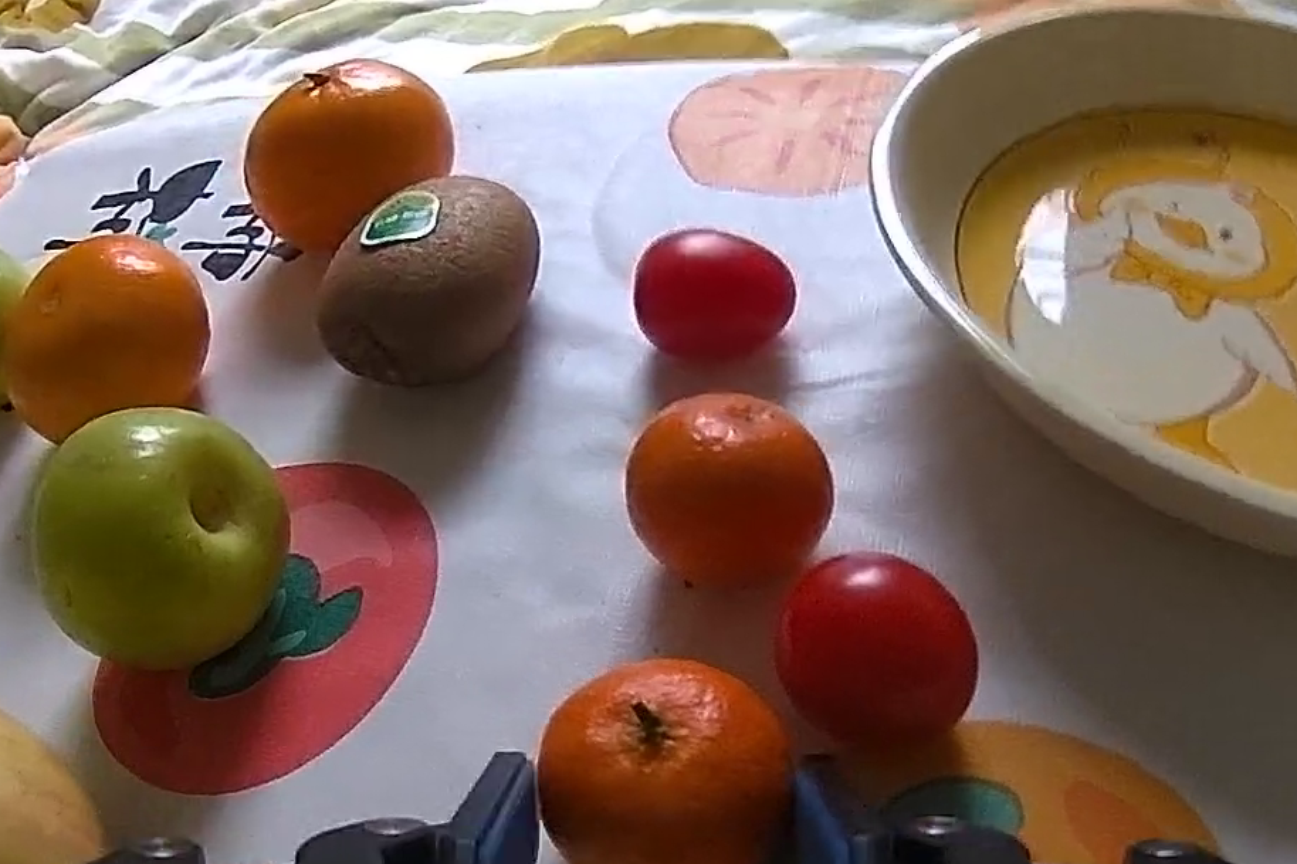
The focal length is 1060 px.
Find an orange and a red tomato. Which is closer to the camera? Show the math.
Orange: pixel (109, 336), depth ~ 23.0 cm
Red tomato: pixel (871, 646), depth ~ 15.9 cm
Compare the depths: 15.9 < 23.0
Closer to the camera: red tomato
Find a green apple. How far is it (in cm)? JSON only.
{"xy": [163, 539], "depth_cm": 17.8}
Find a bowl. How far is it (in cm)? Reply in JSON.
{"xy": [937, 283], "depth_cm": 19.0}
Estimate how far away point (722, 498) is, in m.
0.18
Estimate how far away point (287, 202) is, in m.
0.27
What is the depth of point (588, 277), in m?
0.27
